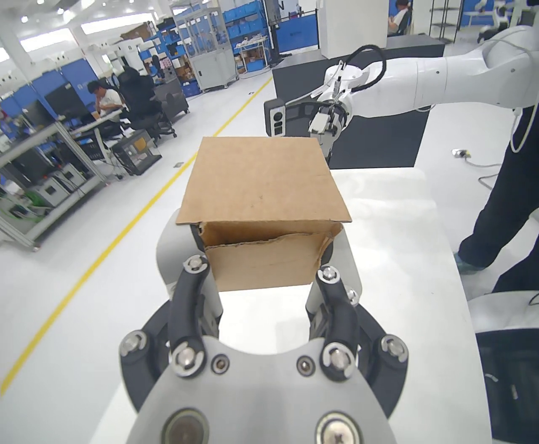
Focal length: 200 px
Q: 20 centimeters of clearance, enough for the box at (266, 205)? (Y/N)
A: Y
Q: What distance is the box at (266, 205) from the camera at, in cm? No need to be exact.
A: 10
